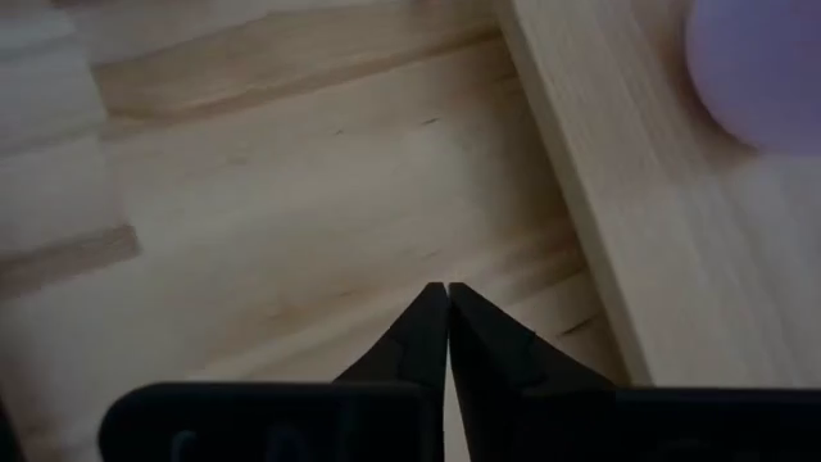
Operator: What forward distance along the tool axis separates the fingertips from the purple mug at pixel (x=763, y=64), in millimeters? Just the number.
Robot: 37
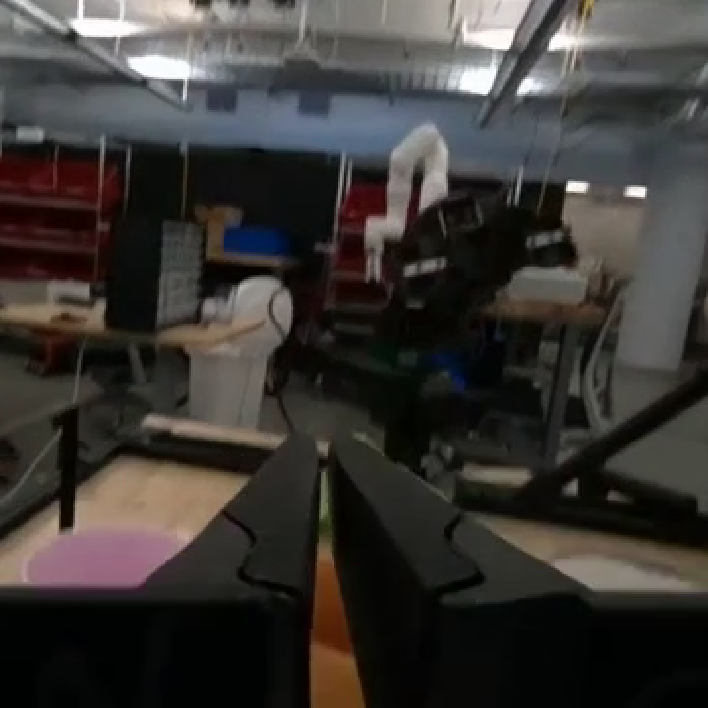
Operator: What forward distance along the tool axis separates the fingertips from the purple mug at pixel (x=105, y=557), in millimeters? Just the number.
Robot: 183
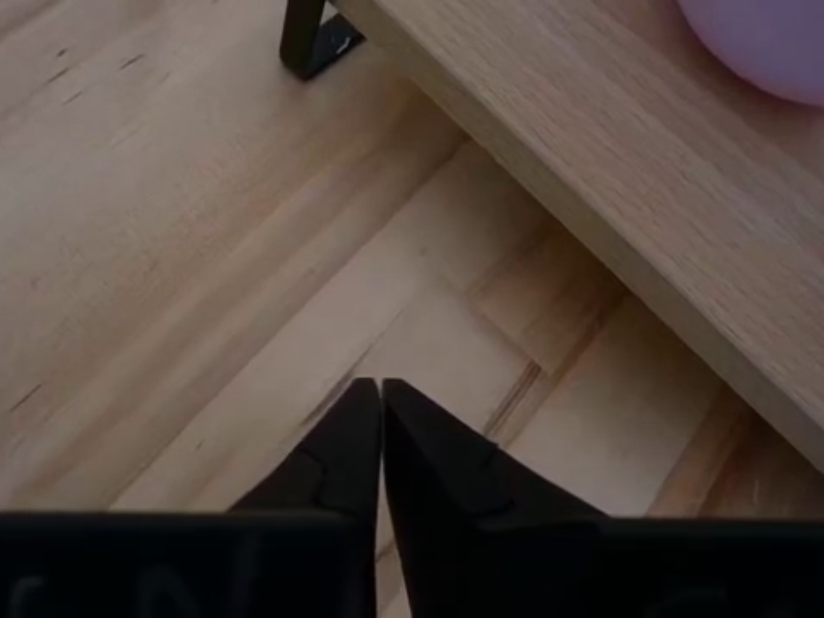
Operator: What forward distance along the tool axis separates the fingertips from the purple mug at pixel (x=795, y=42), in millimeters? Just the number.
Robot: 47
